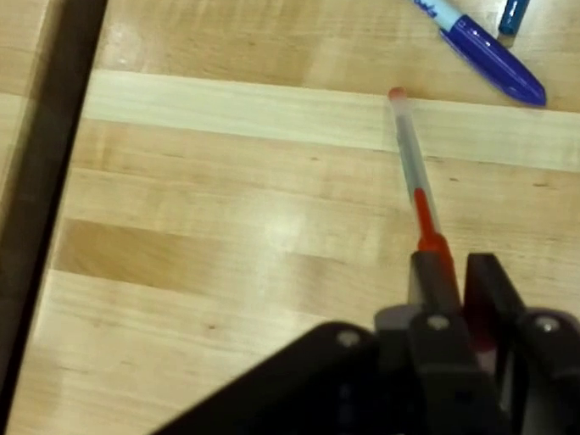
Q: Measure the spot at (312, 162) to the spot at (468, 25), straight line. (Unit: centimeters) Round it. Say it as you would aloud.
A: nine centimetres
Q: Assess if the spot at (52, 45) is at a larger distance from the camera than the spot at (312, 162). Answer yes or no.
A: yes
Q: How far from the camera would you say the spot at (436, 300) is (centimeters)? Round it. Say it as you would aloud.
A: fourteen centimetres
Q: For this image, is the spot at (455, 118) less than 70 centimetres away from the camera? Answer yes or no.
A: yes
